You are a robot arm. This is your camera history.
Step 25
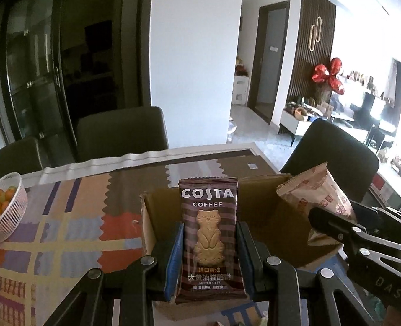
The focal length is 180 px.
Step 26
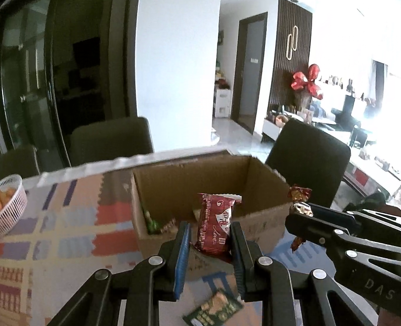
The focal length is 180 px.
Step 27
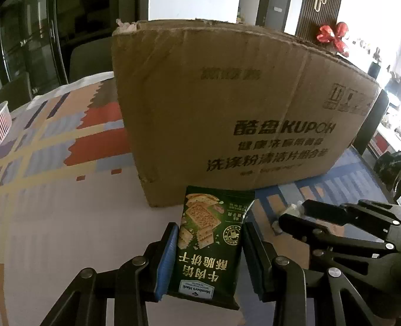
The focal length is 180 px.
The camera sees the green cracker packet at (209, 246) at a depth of 9.9 cm.
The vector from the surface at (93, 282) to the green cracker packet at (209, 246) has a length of 6.8 cm.
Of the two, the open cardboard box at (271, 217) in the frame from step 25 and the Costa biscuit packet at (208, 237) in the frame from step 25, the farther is the open cardboard box.
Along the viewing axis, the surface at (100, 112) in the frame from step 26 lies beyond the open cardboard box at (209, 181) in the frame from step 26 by 105.9 cm.
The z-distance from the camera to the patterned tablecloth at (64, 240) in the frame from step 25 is 29.5 cm.
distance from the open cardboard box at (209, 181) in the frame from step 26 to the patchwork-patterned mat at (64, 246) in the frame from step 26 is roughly 36.0 cm
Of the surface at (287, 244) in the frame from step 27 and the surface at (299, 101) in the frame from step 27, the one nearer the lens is the surface at (299, 101) in the frame from step 27.
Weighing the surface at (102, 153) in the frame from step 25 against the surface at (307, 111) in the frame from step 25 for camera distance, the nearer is the surface at (102, 153) in the frame from step 25.
